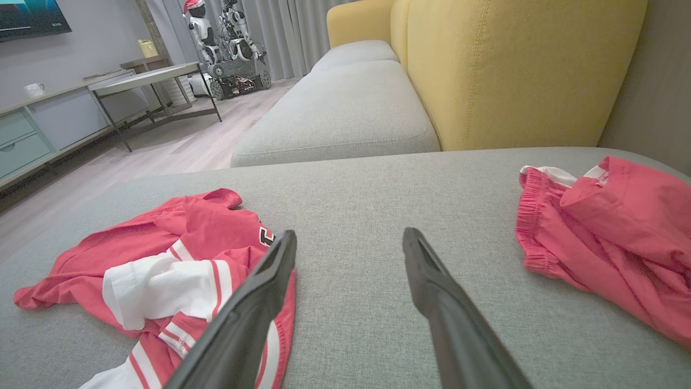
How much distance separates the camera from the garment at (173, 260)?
approximately 24.7 centimetres
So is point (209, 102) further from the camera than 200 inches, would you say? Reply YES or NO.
NO
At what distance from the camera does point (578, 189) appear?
approximately 24.0 centimetres
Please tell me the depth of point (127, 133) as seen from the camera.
approximately 243.4 centimetres
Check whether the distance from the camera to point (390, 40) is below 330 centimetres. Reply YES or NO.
YES
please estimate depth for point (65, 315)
approximately 28.3 centimetres
